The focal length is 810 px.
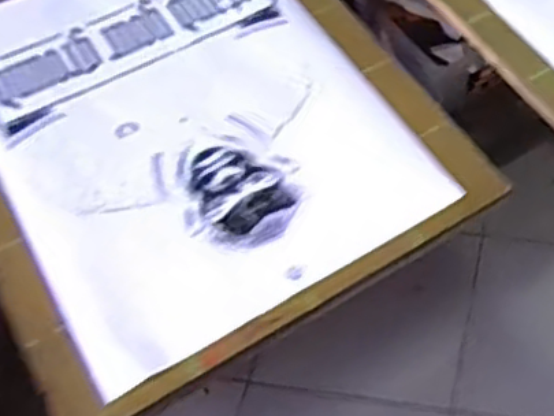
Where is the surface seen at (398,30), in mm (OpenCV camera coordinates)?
(244, -356, 1623)

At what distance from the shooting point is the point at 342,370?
1.588m

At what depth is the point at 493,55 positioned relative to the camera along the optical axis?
0.800 meters

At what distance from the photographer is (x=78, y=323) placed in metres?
0.711

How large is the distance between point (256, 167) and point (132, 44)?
0.709ft

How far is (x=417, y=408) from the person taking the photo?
1549 millimetres

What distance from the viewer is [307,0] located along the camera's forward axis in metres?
0.872

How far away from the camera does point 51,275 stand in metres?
0.727

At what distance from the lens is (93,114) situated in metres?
0.843

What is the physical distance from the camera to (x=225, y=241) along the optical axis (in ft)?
2.373

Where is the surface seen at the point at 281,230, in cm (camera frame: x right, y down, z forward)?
(0.7, 2.0, 72.6)

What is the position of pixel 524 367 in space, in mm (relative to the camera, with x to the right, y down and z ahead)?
(499, 329, 1597)

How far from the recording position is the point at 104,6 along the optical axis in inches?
36.16

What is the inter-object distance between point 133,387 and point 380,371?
0.990 meters
